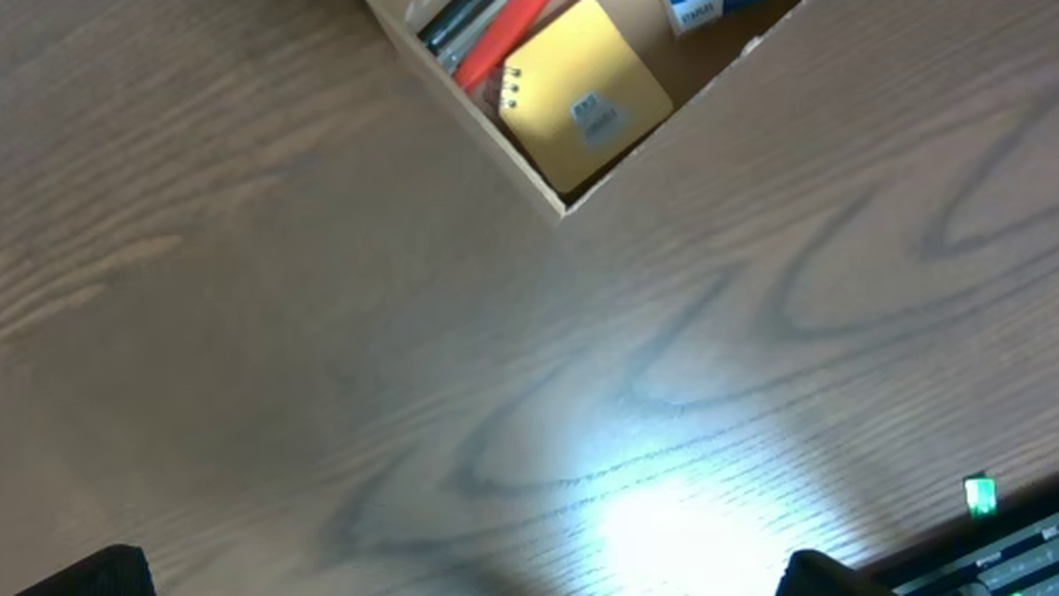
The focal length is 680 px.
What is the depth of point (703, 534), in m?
0.412
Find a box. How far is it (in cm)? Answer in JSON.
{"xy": [630, 3], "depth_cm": 37.6}
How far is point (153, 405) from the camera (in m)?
0.432
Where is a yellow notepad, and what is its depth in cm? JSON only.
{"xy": [584, 101], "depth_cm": 37.4}
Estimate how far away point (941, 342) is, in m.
0.387
